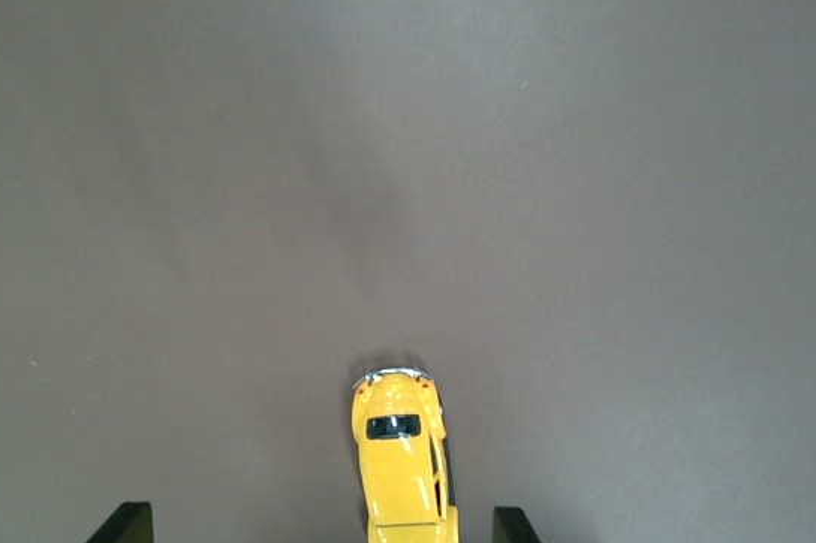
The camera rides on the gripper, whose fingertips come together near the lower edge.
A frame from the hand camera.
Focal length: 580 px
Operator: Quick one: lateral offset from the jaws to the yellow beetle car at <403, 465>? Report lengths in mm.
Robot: 29 millimetres right
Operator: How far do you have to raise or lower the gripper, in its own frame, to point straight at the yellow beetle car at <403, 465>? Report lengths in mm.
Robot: 26 millimetres down
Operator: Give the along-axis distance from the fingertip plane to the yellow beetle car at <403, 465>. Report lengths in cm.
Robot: 10.4 centimetres
